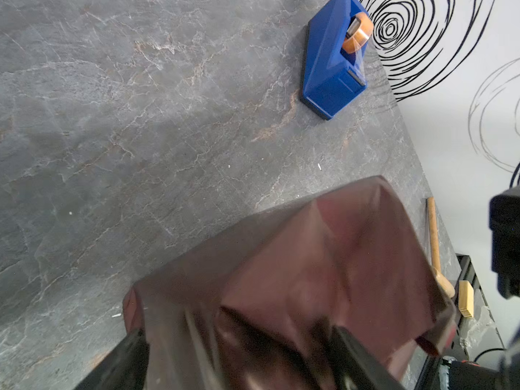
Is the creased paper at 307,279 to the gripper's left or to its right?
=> Right
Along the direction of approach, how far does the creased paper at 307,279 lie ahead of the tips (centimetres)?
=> Around 1.1 cm
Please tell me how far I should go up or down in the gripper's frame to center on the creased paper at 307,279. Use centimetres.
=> 1.7 cm up
